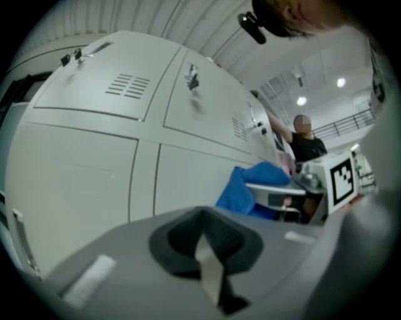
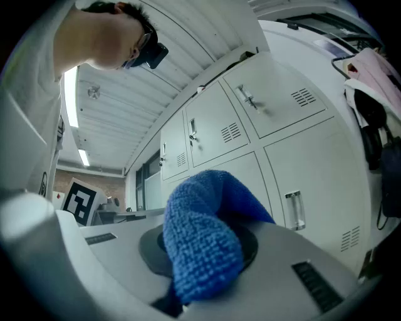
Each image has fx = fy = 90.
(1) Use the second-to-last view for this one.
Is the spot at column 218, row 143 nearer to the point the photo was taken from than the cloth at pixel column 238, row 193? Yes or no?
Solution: no
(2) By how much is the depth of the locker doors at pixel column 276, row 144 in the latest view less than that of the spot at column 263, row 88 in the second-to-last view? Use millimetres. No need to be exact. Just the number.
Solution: 2690
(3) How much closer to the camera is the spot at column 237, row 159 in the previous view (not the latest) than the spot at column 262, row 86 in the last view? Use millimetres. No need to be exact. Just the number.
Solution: 55
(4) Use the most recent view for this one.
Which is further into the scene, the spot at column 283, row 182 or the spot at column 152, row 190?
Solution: spot at column 152, row 190
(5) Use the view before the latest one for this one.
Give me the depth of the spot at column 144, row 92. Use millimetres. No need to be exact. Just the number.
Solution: 133
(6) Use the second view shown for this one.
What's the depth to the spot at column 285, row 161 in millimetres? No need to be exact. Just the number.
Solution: 214
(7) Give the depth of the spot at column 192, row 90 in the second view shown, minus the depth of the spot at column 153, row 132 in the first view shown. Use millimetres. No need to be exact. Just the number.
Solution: 1172
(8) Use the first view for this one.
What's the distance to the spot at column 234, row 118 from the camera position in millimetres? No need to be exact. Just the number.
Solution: 267
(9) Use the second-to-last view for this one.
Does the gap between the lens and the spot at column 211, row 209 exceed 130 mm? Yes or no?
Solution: no
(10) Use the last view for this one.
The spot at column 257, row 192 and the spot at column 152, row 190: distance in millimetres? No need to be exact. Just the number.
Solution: 3095
